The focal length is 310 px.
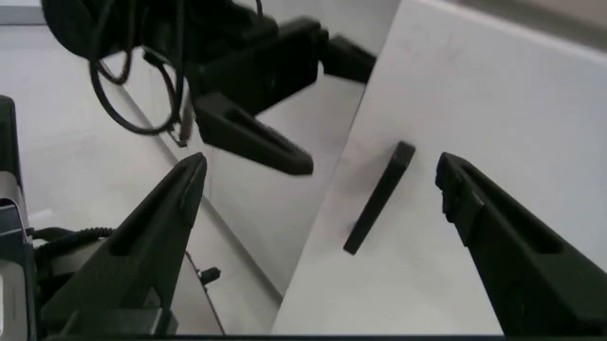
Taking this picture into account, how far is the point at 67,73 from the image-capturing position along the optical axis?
1.32 m

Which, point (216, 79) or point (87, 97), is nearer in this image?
point (216, 79)

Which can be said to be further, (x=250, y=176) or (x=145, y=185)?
(x=145, y=185)

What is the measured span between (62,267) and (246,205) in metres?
0.36

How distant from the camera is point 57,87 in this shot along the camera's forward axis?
1.24 meters

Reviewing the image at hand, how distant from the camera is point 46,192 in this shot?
905 millimetres

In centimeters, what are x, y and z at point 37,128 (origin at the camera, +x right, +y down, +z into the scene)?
(-92.8, -16.6, 107.6)

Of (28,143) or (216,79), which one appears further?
(28,143)

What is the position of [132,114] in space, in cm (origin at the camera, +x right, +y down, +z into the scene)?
(-63.5, -23.0, 115.6)

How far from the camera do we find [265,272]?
80.5cm

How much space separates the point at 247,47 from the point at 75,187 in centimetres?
98.8

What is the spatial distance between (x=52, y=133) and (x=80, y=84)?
0.30 meters

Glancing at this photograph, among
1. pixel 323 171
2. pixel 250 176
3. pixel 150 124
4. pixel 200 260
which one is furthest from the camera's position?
pixel 150 124

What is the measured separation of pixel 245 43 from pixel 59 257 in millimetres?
577

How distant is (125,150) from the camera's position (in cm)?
103.1

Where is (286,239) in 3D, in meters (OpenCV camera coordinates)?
(-0.027, 0.134, 0.635)

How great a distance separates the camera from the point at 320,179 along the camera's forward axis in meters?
0.48

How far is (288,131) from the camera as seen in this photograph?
50.5cm

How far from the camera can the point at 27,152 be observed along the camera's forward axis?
100.2cm

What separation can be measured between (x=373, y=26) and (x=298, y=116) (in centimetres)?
18.3

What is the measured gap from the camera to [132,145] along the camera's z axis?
3.442ft

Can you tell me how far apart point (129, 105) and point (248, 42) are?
47.38 inches

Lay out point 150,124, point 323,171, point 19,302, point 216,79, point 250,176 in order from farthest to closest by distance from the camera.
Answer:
point 150,124, point 250,176, point 323,171, point 19,302, point 216,79
